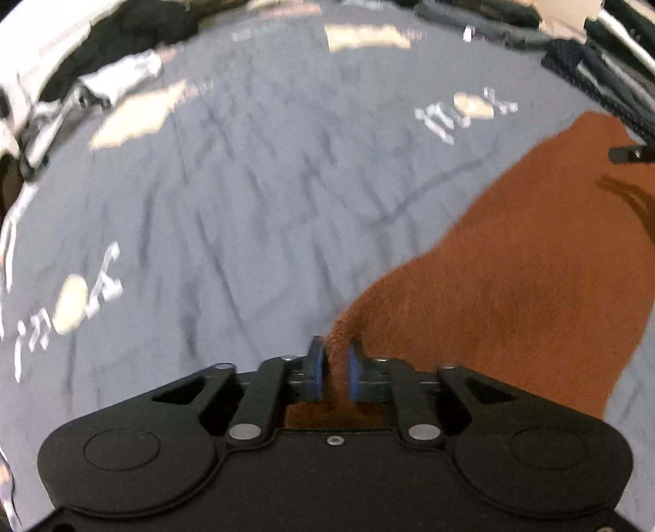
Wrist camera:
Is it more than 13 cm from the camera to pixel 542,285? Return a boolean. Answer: True
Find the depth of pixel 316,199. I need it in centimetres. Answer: About 25.7 cm.
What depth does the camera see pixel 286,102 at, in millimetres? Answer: Pixel 286,102 sits about 366 mm away.
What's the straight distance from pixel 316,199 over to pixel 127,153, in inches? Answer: approx 12.7 in
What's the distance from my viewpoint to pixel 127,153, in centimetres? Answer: 35.1 cm.
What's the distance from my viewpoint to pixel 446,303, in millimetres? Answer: Its depth is about 176 mm.
